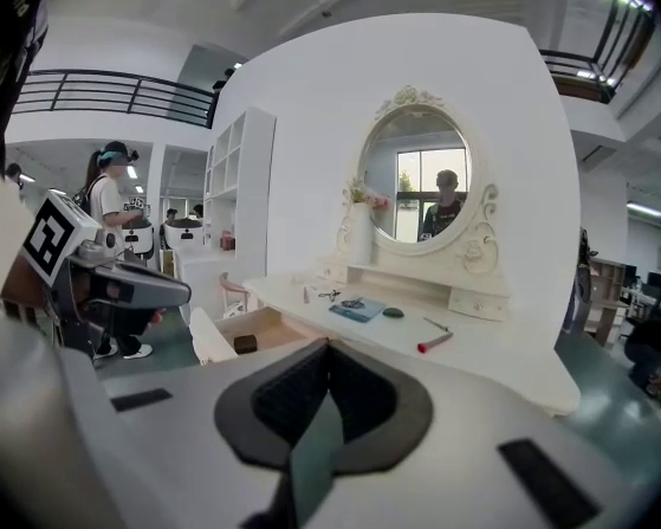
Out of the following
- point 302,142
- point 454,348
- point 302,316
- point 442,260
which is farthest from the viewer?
point 302,142

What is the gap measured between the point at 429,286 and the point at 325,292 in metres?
0.383

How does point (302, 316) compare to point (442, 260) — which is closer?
point (302, 316)

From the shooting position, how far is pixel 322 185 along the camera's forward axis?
91.3cm

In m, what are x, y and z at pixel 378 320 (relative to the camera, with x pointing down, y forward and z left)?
(0.141, 0.433, -0.122)

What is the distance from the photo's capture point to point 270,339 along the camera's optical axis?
0.545 m

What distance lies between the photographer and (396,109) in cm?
57.4

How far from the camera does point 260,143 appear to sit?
1126 mm

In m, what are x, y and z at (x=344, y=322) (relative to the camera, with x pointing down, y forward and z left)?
(0.141, 0.422, -0.034)

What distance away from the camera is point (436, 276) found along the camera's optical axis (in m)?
0.548

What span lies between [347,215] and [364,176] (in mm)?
199

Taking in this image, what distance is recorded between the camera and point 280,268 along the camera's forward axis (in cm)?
125.8

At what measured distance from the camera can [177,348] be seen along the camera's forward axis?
1.184 metres

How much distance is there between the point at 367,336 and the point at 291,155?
1.173 meters

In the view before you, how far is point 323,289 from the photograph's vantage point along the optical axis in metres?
0.640

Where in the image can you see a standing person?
(108, 195)

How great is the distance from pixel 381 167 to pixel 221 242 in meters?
1.568

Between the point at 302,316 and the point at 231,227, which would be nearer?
the point at 302,316
